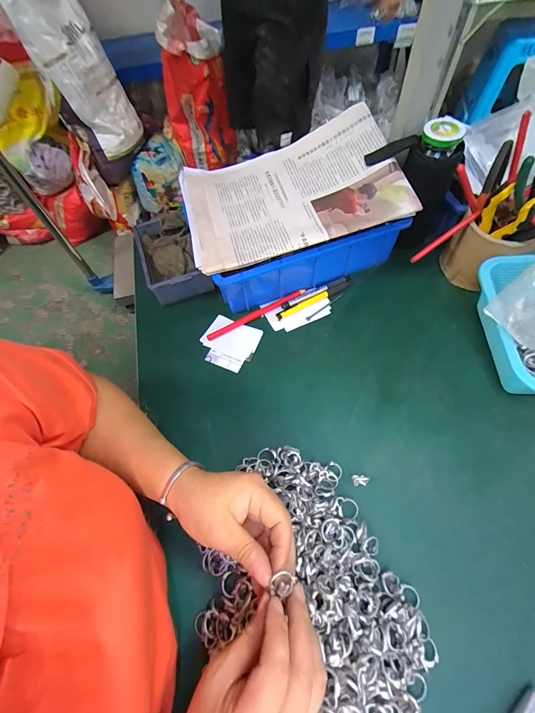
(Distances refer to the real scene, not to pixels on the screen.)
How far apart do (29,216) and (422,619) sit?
2410 mm

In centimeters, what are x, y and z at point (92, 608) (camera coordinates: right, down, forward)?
(-12.0, 17.2, 21.5)

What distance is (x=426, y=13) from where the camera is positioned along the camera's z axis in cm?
31.8

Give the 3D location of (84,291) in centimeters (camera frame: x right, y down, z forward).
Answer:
(-93.4, -33.3, 160.2)

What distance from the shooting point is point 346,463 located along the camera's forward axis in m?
0.369

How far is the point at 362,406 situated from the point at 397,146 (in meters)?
0.334

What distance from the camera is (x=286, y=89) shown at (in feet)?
3.113

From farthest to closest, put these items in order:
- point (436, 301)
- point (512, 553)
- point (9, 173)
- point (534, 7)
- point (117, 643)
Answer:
point (534, 7), point (9, 173), point (436, 301), point (512, 553), point (117, 643)

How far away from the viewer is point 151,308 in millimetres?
500

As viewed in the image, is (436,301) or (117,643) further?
(436,301)

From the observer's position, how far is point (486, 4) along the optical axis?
1.098m

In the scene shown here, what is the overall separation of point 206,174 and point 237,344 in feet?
0.915

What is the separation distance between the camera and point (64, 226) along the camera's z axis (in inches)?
71.33

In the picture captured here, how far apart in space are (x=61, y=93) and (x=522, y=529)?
2377 mm

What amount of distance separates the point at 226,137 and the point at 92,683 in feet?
5.518

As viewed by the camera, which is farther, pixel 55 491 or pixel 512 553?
pixel 512 553

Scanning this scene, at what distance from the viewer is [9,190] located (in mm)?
1862

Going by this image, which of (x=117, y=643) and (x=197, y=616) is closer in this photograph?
(x=117, y=643)

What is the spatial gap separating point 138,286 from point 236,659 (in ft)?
1.539

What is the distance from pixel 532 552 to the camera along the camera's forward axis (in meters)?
0.319

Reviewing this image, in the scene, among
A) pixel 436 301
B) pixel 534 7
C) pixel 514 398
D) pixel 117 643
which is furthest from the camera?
pixel 534 7

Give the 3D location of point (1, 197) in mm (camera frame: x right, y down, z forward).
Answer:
(-1526, -911, 1804)

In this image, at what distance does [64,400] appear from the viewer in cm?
27.2
